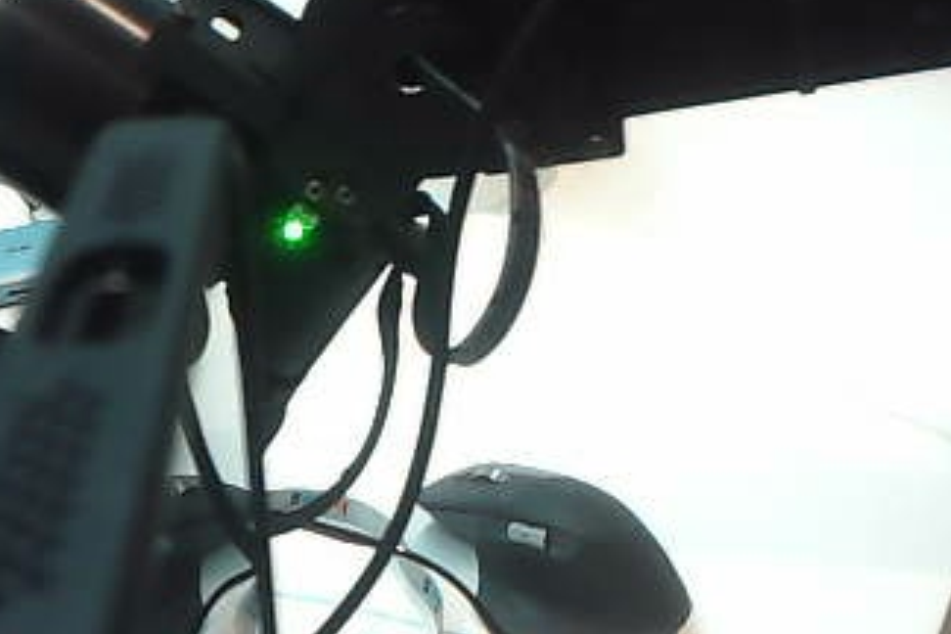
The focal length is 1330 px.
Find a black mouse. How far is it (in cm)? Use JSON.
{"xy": [585, 591], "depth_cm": 53.7}
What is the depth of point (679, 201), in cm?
87.9
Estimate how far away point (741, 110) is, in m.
1.01
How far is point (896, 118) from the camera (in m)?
1.03
